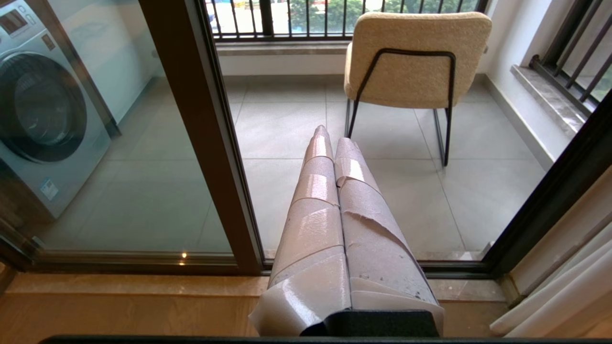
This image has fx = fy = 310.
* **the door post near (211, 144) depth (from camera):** 0.78 meters.
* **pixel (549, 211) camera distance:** 0.89 meters.
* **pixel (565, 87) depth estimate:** 1.60 meters.
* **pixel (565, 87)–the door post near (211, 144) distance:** 1.86 meters.
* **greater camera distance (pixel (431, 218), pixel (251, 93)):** Pixel (251, 93).
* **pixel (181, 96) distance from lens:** 0.68 meters.
